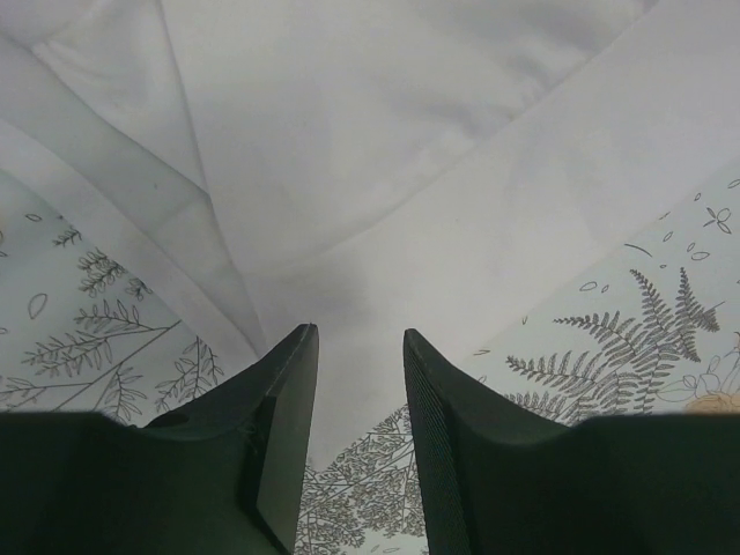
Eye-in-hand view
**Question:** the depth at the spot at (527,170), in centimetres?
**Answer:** 18.6 centimetres

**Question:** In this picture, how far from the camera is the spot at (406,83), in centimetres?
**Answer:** 16.6 centimetres

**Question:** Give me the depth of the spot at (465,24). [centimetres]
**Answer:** 16.2 centimetres

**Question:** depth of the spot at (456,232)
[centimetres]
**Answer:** 19.0 centimetres

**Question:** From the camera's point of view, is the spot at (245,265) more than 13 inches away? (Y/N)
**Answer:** N

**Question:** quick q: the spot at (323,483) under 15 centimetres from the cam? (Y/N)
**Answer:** N

